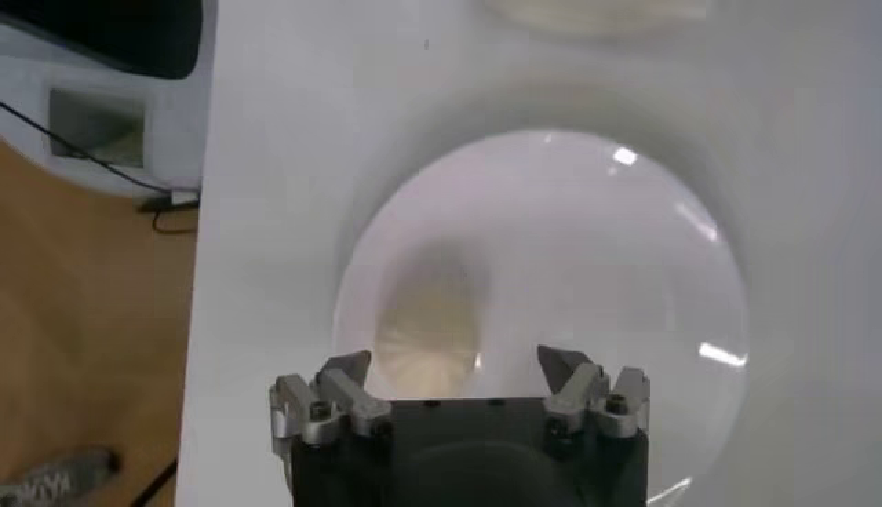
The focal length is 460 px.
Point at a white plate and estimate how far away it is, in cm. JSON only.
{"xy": [583, 240], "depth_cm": 35.6}
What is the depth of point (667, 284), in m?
0.36
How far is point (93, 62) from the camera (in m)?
0.80
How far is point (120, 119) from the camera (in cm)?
89.6
